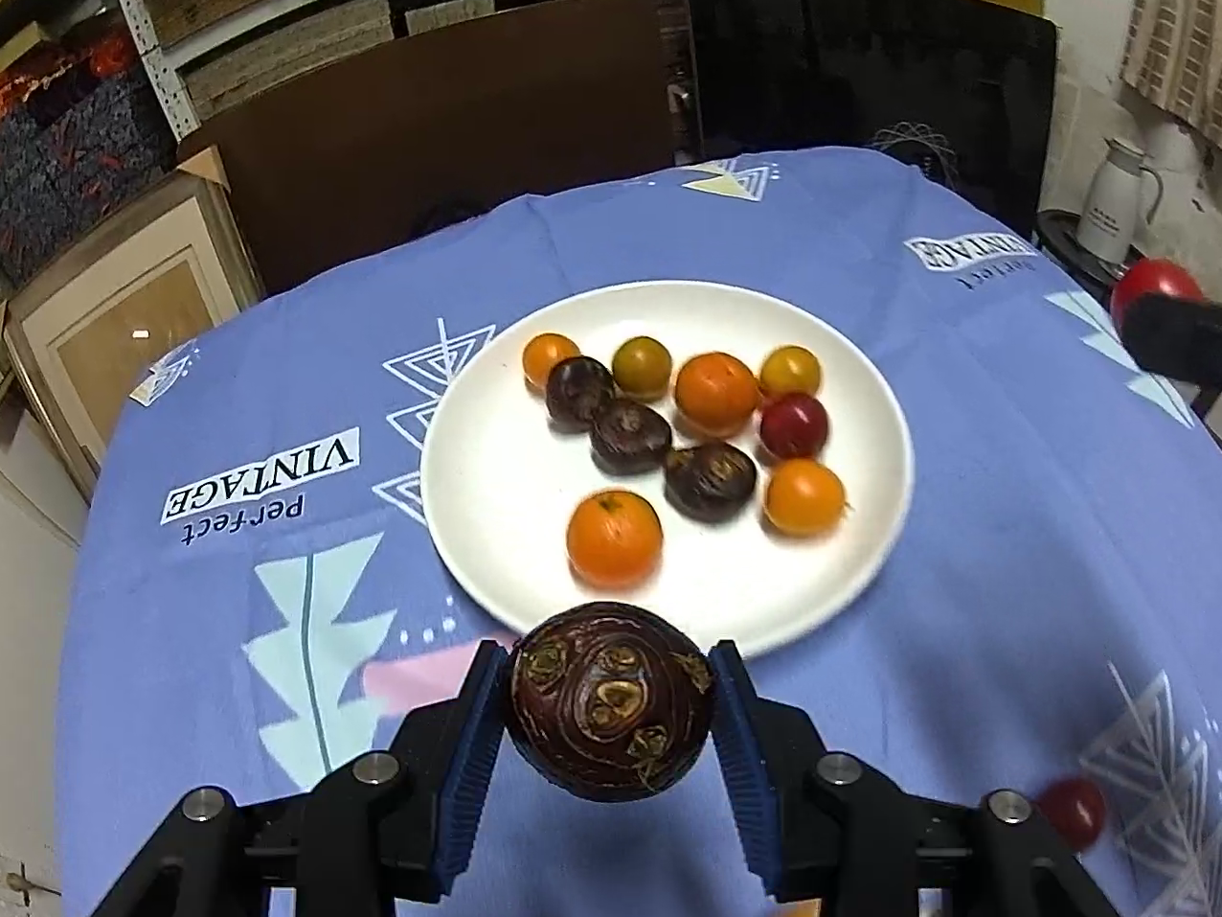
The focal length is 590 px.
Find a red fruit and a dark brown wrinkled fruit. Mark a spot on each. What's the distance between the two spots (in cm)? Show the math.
Red fruit: at (796, 424), depth ≈ 28.1 cm
Dark brown wrinkled fruit: at (610, 710), depth ≈ 10.0 cm
Gap in the image plane ≈ 12.3 cm
Depth gap = 28.1 - 10.0 = 18.1 cm
Distance = sqrt(gap in the image plane^2 + depth gap^2) = sqrt(12.3^2 + 18.1^2) = 21.9 cm
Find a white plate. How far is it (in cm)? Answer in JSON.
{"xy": [504, 481], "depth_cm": 31.7}
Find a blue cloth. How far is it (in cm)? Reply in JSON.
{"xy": [1083, 598], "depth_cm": 24.0}
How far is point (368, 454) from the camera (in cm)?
35.5
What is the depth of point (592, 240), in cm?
45.8
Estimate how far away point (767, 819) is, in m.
0.071
